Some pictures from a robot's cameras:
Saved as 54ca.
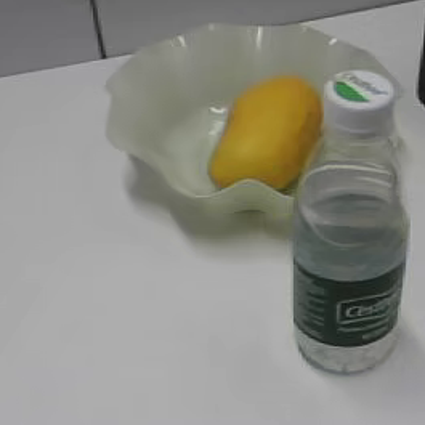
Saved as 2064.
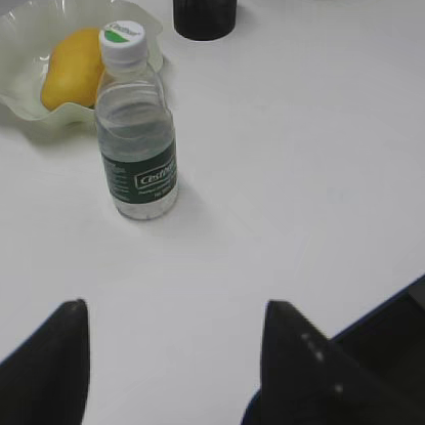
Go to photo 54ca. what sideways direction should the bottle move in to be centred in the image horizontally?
left

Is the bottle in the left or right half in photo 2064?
left

